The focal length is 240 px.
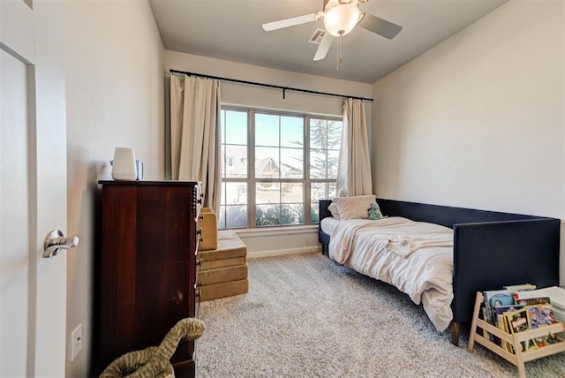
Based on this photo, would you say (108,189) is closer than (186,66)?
Yes

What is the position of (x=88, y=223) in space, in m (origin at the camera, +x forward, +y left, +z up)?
(1.12, 0.92, -0.16)

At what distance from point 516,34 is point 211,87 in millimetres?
3121

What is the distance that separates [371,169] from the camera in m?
3.99

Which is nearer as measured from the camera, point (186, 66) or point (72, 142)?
point (72, 142)

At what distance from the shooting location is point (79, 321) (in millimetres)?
1036

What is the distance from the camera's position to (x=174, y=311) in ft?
3.93

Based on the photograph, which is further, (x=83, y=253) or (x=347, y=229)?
(x=347, y=229)

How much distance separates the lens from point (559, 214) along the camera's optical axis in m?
1.85

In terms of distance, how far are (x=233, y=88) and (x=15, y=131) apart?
303 cm

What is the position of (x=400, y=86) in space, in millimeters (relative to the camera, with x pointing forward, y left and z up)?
(3410, -1690, 1462)

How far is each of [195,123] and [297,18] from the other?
5.66 feet

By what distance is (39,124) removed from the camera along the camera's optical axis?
0.54 meters

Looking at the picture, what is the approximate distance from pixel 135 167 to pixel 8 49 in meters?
0.85

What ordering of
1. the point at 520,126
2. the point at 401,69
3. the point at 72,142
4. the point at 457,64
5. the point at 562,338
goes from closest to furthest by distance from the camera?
the point at 72,142 < the point at 562,338 < the point at 520,126 < the point at 457,64 < the point at 401,69

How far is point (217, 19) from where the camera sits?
2.42 meters

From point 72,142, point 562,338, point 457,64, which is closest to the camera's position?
point 72,142

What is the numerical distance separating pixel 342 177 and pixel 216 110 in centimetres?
209

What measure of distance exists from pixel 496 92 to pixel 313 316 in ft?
8.81

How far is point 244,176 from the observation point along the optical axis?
3.44 meters

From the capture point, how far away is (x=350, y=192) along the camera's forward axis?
3674 mm

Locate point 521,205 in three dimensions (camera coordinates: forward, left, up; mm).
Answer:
(2086, -2095, -143)

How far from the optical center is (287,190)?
3662 mm
